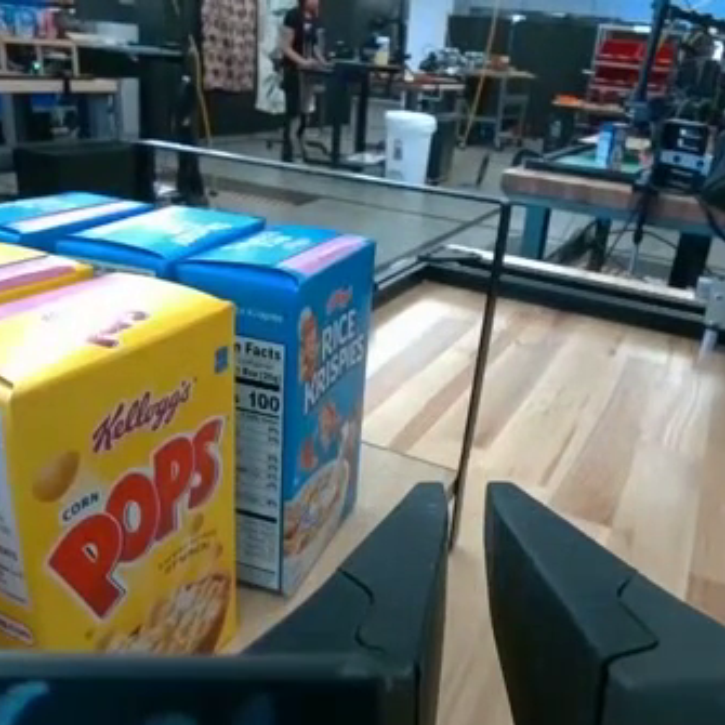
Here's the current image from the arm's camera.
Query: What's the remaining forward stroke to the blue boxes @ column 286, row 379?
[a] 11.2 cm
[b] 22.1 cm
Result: a
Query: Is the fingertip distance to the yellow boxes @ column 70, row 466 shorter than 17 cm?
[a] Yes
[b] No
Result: a
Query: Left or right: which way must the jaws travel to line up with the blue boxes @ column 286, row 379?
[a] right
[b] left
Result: b
